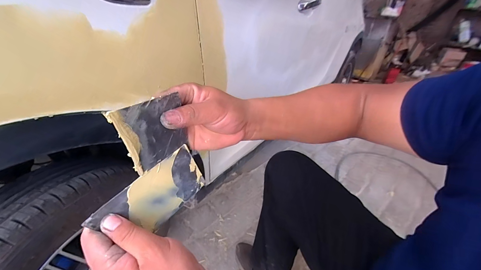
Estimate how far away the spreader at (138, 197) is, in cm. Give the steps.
Endpoints: (83, 227), (186, 146)
Actual size: about 16.7 cm
Size in pixels = sqrt((186 - 83)^2 + (227 - 146)^2) = 131 px
Focal length: about 220 px
Distance = focal length * actual size / size in pixels = 220 * 16.7 / 131 = 28.0 cm
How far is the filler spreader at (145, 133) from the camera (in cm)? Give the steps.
Endpoints: (119, 137), (181, 102)
Actual size: about 7.9 cm
Size in pixels = sqrt((181 - 119)^2 + (137 - 102)^2) = 71 px
Distance = focal length * actual size / size in pixels = 220 * 7.9 / 71 = 24.5 cm
